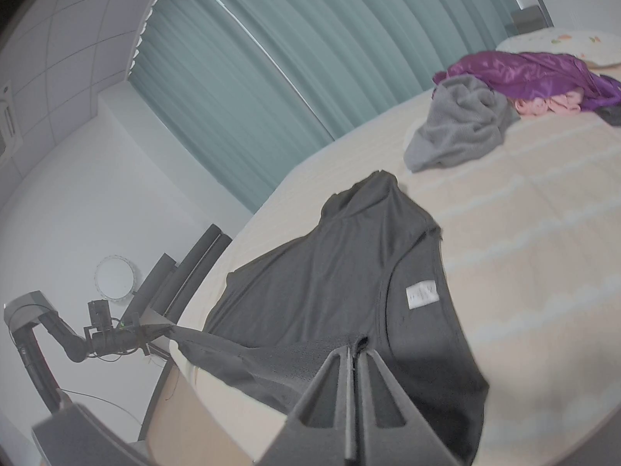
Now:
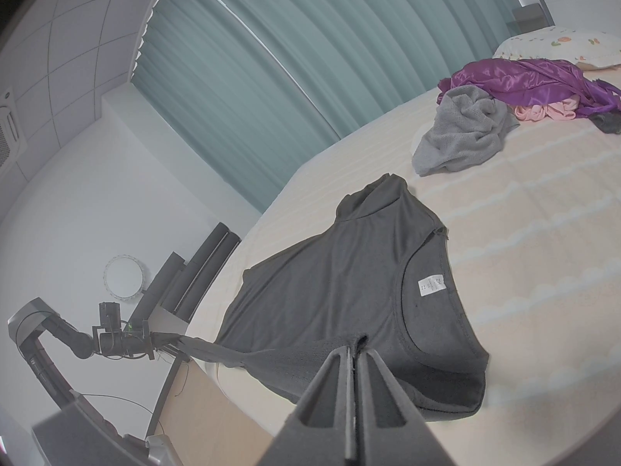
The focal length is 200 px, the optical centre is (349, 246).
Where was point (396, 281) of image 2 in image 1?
[380, 288]
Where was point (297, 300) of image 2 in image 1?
[274, 307]
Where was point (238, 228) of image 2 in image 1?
[231, 229]
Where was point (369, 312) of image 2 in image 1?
[348, 324]
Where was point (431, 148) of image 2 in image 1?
[424, 141]
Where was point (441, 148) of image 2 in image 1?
[435, 141]
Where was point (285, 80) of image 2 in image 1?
[281, 80]
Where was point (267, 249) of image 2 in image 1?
[253, 251]
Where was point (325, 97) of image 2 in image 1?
[320, 98]
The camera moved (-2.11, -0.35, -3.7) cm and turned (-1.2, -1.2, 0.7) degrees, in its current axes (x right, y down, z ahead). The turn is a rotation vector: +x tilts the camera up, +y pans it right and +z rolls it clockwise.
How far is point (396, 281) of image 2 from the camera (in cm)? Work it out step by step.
Same point in image 1: (380, 288)
Lens distortion: small
With the camera's turn undone = (380, 288) rotated by (1.2, 1.2, -0.7) degrees = (385, 283)
Shift in x = 385 - 396 = -11 px
Pixels from centre = 385 - 349 = 36 px
Depth = (focal length * move right - pixels from centre * move ahead) / shift = (200 * (-2.11) - 36 * (-3.7)) / (-11) = (-422 - (-133.2)) / (-11) = -288.8 / (-11) = 26.3 cm
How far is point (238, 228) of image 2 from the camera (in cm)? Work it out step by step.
Same point in image 1: (231, 229)
Lens distortion: too large to triangulate
Depth ≈ 241.1 cm
